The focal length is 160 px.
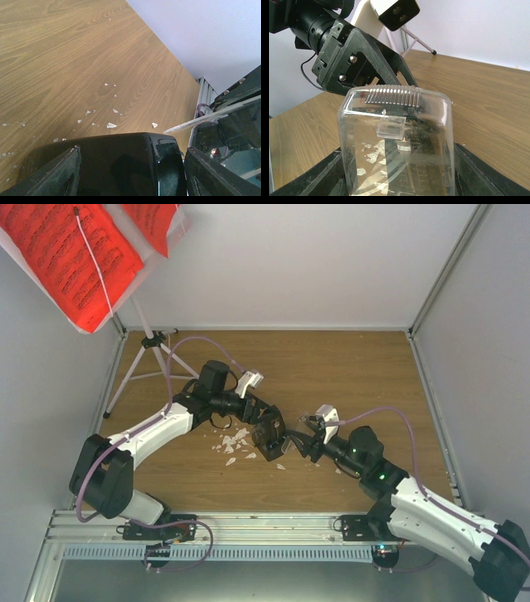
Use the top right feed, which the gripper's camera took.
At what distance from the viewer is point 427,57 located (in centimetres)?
73.0

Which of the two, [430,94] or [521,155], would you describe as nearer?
[430,94]

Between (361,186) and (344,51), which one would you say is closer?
(361,186)

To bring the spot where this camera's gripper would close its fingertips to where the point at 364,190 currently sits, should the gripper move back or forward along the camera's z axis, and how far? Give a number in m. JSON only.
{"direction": "back", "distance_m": 0.019}

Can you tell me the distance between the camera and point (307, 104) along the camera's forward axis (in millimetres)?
601

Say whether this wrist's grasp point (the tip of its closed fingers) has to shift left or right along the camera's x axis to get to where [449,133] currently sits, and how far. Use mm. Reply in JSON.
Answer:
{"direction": "right", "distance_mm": 20}

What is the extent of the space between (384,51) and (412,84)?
0.055 metres

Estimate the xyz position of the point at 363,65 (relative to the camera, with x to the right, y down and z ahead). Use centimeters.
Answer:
(-3.8, -3.4, 16.5)

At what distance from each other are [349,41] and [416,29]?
28.44 inches

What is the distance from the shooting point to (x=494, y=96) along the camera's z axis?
0.425 metres

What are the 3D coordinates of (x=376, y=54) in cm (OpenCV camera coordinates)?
(-2.2, -3.9, 14.3)

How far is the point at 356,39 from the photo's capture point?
143 mm

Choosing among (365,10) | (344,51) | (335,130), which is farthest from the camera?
(335,130)

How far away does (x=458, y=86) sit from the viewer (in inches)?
19.60

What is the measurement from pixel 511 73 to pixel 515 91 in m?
0.103

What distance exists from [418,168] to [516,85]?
1.640 ft

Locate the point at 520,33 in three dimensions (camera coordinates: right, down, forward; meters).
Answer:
(0.363, -0.196, 0.478)

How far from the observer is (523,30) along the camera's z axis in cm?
46.8

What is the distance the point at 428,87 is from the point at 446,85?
2.26 inches

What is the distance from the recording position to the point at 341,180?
6.2cm

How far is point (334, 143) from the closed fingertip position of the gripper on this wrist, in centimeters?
36.2

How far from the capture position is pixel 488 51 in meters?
0.579

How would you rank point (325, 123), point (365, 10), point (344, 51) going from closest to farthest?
point (344, 51), point (365, 10), point (325, 123)

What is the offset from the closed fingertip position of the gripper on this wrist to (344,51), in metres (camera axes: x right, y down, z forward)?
(-0.052, -0.077, 0.051)

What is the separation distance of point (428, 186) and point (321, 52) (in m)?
0.157

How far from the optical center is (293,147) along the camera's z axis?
425mm
